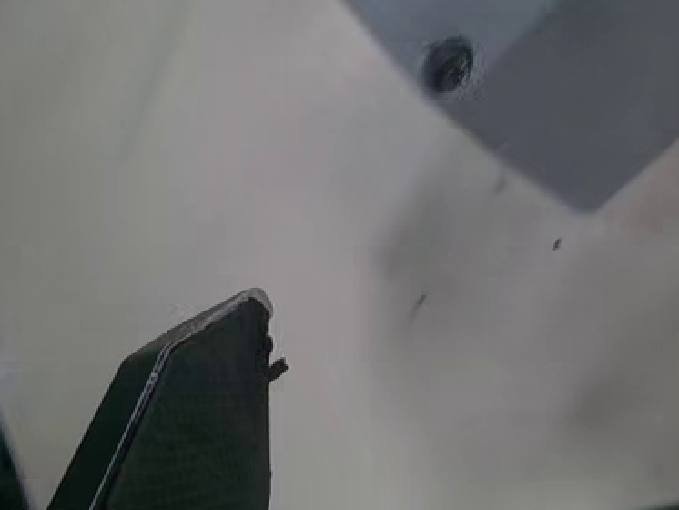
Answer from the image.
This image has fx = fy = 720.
How far does the spot at <650, 268> lie from the point of view of this shot in centimeters?
10.9
Please tell me the depth of the spot at <483, 101> as seen from the camera. Answer in centimeters.
8.1
I want to know how far the spot at <499, 8> is from the camera. Answer in centimeters.
7.7
What distance is the spot at <244, 492> from the camera at in centimeters?
8.8
How far is the spot at <261, 461> from me, looking through this camera in centimeters?
9.4
Find the distance between the spot at <164, 416> and the camera. Answer in centimeters.
7.9
How far from the camera would you say the spot at <503, 90> is in centimeters?
8.1
